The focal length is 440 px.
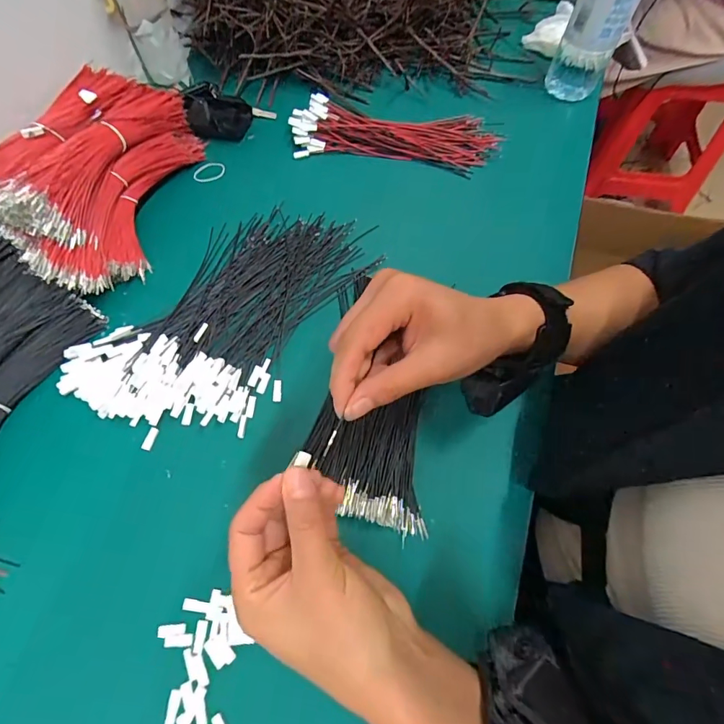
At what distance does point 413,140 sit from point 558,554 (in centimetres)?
47.5

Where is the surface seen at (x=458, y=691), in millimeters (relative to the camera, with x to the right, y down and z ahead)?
(48, 165, 244)

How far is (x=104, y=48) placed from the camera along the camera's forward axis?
51.2 cm

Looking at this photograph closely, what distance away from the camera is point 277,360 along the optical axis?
1.385 ft

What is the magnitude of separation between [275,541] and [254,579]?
0.027 metres

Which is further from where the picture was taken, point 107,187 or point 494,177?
point 494,177

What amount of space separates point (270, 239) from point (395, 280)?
0.904 feet

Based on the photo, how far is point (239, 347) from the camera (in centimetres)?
41.9

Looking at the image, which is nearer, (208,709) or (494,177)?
(208,709)

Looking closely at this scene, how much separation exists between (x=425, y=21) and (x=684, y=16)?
0.820m

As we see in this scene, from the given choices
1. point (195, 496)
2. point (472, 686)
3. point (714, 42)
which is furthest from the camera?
point (714, 42)

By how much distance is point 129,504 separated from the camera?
386 mm

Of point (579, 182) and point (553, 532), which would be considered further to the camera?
point (579, 182)

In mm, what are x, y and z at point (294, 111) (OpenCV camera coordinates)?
(-90, -332, 546)

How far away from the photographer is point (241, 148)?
54.5 cm

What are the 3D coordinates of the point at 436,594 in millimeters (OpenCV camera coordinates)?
(54, 171, 351)

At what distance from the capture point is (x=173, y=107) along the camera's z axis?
1.594 ft

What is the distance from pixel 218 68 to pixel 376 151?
10.31 inches

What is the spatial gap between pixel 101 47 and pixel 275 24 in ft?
0.742

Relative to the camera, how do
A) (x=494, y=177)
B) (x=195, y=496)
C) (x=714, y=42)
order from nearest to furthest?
(x=195, y=496) < (x=494, y=177) < (x=714, y=42)

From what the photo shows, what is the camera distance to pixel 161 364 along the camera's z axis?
40.1 centimetres

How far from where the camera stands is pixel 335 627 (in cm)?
22.9

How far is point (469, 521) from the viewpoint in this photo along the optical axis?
372mm
